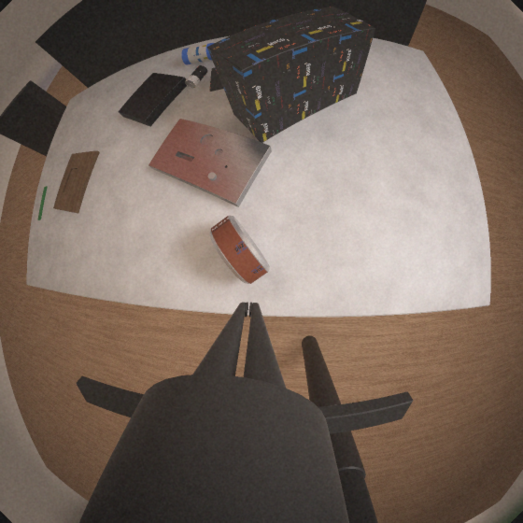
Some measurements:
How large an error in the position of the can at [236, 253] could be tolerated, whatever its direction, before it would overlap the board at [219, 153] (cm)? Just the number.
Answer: 2.9
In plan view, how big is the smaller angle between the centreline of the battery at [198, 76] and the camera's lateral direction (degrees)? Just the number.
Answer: 66
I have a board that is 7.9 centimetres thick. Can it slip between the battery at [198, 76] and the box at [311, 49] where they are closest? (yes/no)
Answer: yes
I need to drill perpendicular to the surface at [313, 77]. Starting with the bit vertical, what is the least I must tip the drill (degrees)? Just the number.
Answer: 90
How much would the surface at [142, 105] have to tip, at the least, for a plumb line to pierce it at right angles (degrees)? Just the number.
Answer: 0
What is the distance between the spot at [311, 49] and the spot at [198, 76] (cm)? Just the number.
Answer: 27.4
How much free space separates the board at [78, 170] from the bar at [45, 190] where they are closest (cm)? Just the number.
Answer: 8.9
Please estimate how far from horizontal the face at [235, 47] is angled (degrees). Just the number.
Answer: 0
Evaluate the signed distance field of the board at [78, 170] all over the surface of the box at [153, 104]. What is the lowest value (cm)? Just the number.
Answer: 9.8
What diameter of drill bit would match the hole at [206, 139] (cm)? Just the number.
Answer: 2.3
